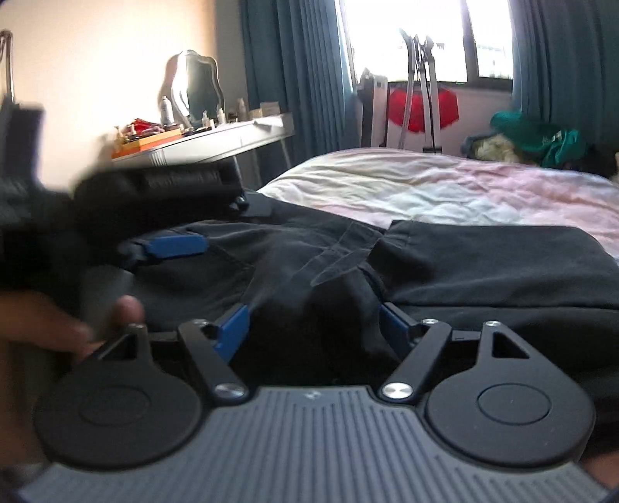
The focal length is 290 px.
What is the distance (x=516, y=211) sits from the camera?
42.8 cm

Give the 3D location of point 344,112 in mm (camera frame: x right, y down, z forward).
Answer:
(208, -981, 1990)

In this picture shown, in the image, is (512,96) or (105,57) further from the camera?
(512,96)

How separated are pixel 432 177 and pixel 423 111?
886mm

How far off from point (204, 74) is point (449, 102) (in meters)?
1.725

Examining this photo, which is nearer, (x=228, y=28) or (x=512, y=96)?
(x=512, y=96)

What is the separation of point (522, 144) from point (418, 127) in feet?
2.087

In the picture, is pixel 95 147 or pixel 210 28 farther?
pixel 210 28

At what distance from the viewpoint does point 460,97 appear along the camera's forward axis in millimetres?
1577

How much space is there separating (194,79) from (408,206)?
6.616 feet

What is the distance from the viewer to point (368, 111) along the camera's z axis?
1156 millimetres

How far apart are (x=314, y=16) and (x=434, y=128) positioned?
142.2 centimetres

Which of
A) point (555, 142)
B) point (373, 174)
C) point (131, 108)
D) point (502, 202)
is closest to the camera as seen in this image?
point (502, 202)

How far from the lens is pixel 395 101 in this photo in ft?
4.660

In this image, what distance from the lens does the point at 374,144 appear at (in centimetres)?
130.0

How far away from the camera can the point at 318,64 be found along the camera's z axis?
1909 millimetres

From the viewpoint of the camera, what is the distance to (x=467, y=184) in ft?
1.795

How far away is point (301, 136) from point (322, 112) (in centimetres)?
28.0

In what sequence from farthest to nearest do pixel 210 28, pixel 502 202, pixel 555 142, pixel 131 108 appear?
pixel 210 28, pixel 131 108, pixel 555 142, pixel 502 202

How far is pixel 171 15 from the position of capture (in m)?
1.398

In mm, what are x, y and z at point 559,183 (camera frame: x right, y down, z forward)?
(561, -140, 483)

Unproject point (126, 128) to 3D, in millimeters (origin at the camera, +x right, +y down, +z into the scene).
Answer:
(-1105, -676, 1320)

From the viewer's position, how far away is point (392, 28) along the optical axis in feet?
5.539
